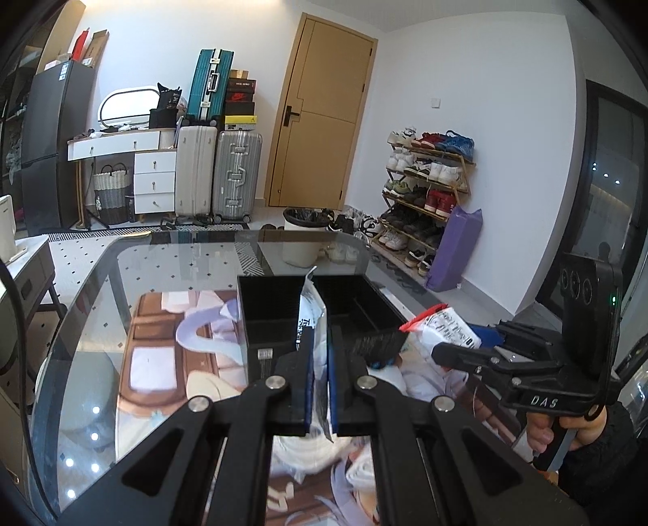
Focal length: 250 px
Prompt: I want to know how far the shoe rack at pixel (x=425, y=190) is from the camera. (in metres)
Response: 1.673 metres or so.

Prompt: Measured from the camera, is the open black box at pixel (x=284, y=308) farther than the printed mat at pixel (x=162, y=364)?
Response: Yes

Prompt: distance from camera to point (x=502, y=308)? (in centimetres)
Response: Approximately 131.1 centimetres.

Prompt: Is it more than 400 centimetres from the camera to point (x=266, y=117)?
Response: No

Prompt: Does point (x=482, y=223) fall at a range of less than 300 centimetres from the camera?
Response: Yes

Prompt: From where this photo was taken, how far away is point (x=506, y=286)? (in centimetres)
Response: Looks like 130.4 centimetres.

